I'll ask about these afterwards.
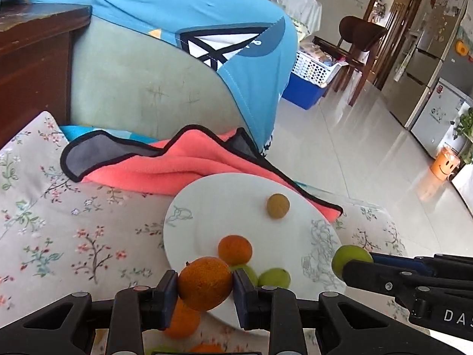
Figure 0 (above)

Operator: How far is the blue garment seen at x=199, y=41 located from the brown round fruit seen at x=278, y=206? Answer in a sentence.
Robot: I'd say 22.8 centimeters.
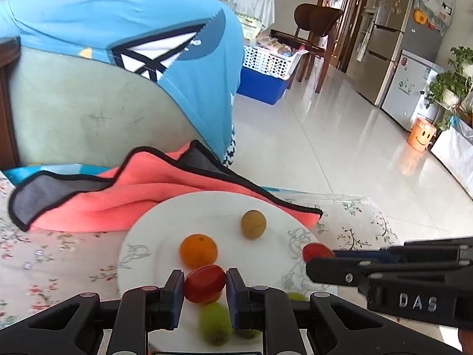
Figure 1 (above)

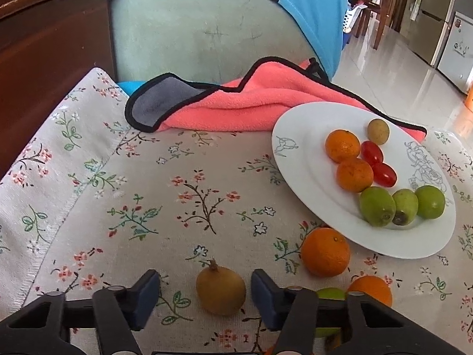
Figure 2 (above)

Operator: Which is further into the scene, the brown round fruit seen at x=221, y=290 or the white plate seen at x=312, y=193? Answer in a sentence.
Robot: That would be the white plate.
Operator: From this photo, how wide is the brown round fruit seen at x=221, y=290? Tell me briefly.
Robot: Maybe 3.0 centimeters.
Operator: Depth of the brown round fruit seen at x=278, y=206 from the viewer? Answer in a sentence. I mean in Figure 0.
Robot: Its depth is about 31.6 centimeters.
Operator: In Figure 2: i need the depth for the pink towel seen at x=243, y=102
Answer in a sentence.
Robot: The depth is 26.3 centimeters.
